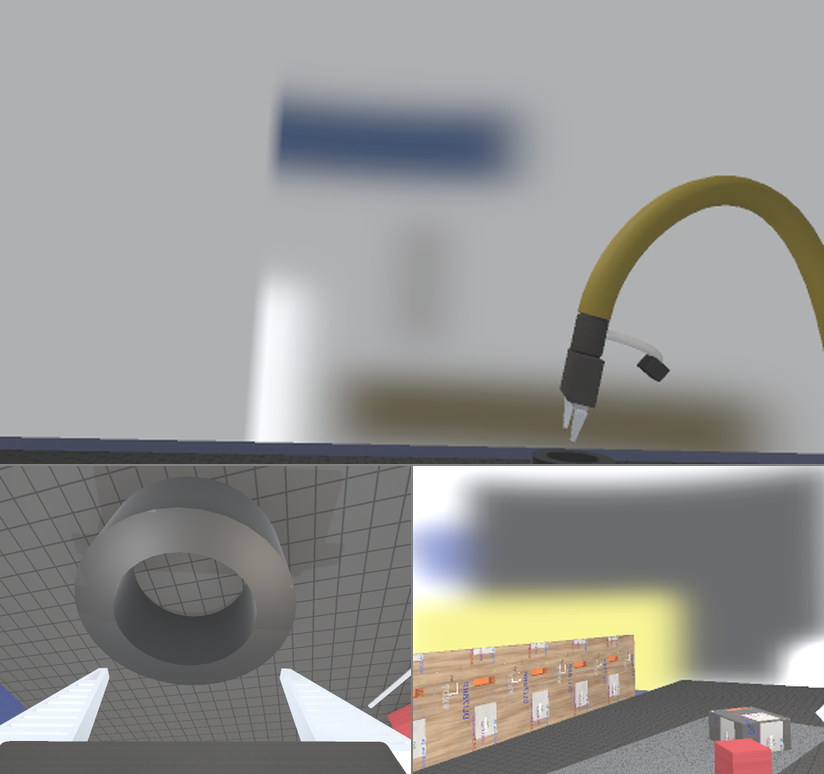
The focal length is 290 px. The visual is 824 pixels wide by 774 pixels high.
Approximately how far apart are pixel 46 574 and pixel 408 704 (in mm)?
326

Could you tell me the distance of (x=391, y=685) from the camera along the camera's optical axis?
255mm

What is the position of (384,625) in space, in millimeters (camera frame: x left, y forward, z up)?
(-130, 215, -4)

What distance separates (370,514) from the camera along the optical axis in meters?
0.165

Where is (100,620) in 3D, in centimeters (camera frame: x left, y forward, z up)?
(5.8, 15.8, 0.0)

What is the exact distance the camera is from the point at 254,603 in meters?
0.163

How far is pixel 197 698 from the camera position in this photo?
0.281 meters

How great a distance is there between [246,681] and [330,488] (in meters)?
0.167

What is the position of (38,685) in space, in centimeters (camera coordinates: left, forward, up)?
(16.4, 27.9, -6.5)

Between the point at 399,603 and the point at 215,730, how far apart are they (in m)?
0.213

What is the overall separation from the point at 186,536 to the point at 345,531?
0.332 ft

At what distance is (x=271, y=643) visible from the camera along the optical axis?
0.164 metres

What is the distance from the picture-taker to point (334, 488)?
157 millimetres

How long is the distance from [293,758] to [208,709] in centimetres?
22.4

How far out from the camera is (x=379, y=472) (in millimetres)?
151

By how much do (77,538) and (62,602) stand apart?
5.7 centimetres

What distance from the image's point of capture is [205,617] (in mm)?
212

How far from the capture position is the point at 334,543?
0.578ft
